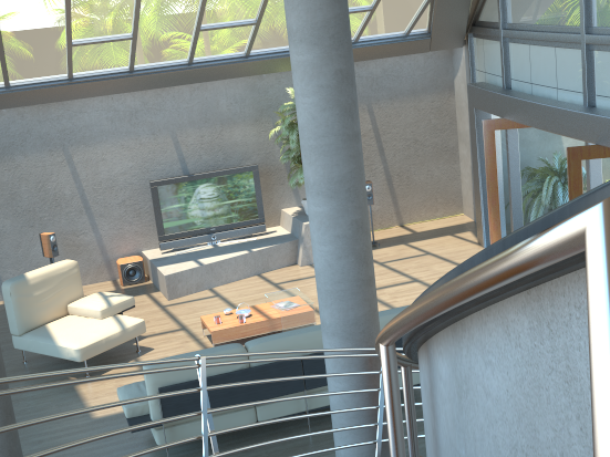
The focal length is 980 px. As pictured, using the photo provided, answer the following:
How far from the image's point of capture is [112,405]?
3.85 meters

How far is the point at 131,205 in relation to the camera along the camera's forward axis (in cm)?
1419

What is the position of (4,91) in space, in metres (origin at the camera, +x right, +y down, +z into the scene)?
(-3.69, -1.69, 12.21)

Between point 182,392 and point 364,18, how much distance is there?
30.1 ft

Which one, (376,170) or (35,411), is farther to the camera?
(376,170)

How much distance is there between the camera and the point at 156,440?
27.1ft

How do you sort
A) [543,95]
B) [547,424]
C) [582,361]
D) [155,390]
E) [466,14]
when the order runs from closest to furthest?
[582,361] → [547,424] → [155,390] → [543,95] → [466,14]

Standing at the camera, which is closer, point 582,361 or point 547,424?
point 582,361

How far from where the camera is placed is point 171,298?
13020 millimetres

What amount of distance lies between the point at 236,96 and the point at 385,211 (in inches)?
118

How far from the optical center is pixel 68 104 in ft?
44.8

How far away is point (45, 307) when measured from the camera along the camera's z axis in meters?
11.2

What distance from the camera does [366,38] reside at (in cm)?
1345

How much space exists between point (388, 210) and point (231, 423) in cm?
752

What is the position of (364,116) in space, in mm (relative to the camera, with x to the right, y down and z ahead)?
(914, -1705, 15001)

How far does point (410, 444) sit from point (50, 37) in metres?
8.97

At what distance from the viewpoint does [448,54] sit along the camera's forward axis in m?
15.2

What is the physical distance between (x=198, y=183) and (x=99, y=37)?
3.03 metres

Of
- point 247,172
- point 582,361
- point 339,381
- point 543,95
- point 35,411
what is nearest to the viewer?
point 582,361

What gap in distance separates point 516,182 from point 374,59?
9.78 ft

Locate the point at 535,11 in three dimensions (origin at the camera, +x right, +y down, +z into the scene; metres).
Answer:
(2.67, -2.51, 11.35)

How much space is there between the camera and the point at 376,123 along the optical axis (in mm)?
15077
